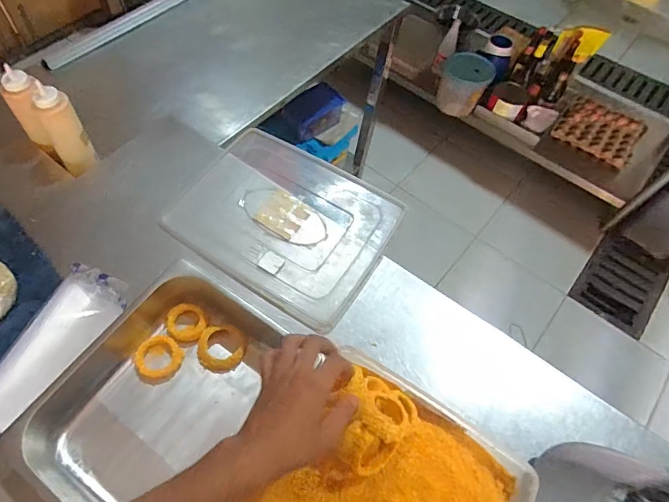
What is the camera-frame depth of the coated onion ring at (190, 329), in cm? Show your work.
Edge pixels: (164, 324), (207, 324)
Actual span across the line of sight ≈ 6.4 cm
Span in pixels = 207 − 164 = 43 px
Focal length ≈ 430 px
Distance from the camera = focal length × actual span / span in pixels = 430 × 6.4 / 43 = 64.0 cm
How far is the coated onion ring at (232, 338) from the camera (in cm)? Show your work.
Edge pixels: (197, 347), (246, 347)
Actual span across the line of sight ≈ 7.2 cm
Span in pixels = 246 − 197 = 49 px
Distance from the camera = focal length × actual span / span in pixels = 430 × 7.2 / 49 = 63.2 cm
